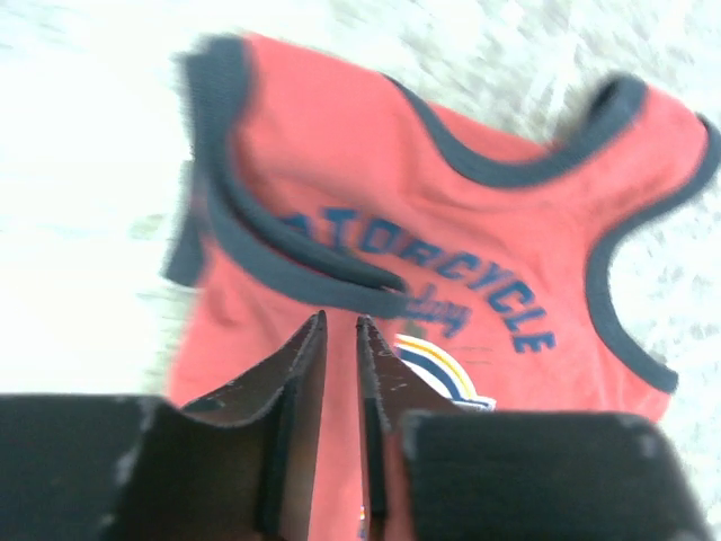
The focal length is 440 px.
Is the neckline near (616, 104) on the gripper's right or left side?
right

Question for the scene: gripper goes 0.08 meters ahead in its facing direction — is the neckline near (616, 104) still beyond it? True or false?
true

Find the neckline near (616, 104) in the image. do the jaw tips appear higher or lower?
lower

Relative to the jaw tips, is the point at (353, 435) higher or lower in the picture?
lower

